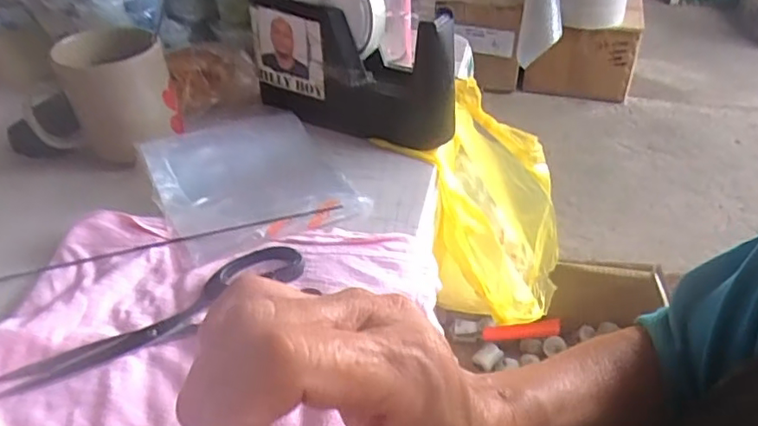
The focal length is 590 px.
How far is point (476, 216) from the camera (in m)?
0.454
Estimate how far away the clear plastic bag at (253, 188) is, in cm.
44.7
